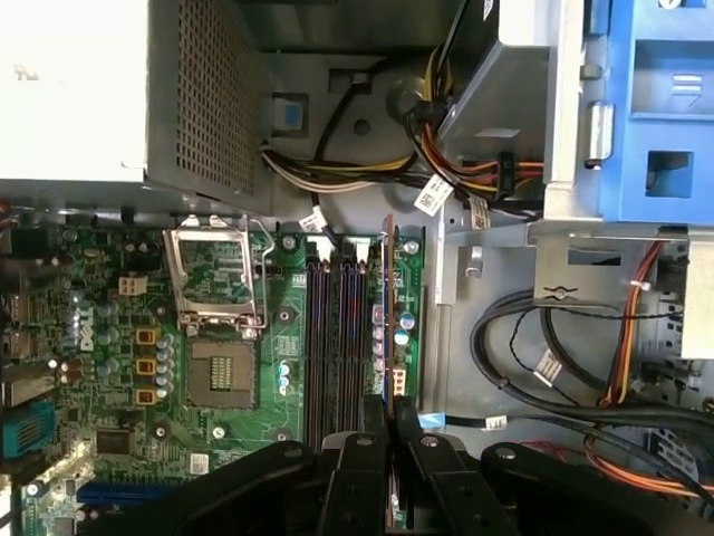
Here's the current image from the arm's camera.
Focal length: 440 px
Query: Range to the socket at 222,375, in inches?
Result: 10.5 inches
Query: camera to point 272,27 distance pls
[inches]
Result: 9.1 inches
Query: What's the camera's distance to point 242,139, in inches?
Result: 8.2 inches
Query: how much further back is point 514,125 compared to point 322,495
[inches]
Result: 3.1 inches
Query: What's the camera's distance to point 5,289, in inches?
Result: 9.5 inches
